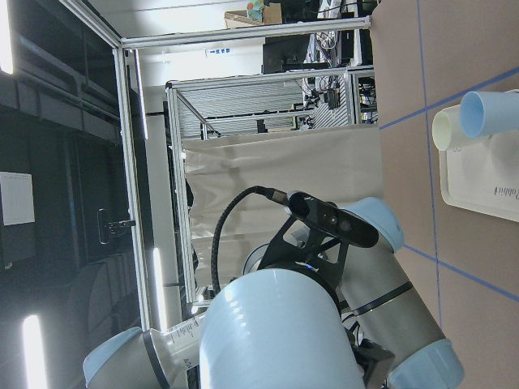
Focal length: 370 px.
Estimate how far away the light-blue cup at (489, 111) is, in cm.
57.7
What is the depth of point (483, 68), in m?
0.710
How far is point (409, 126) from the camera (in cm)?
109.2
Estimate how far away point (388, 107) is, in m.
1.250
